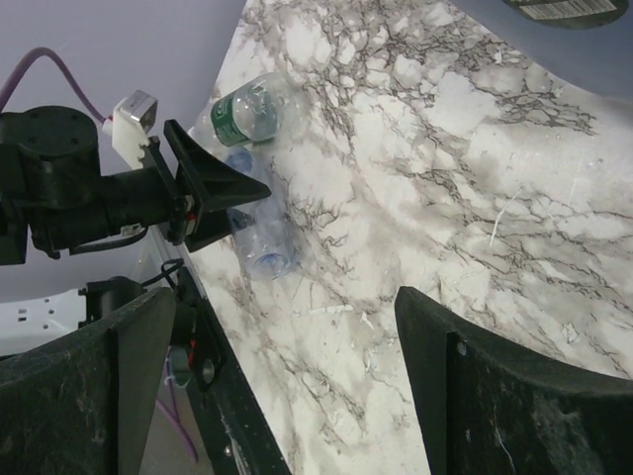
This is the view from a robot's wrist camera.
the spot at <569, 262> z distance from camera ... 253 mm
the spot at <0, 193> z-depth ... 312 mm
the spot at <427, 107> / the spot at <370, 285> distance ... 154 mm
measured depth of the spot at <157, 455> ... 649 mm
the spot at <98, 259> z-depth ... 798 mm
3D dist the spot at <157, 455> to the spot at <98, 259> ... 372 mm
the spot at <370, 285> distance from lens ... 369 mm
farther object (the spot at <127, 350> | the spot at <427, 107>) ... the spot at <427, 107>
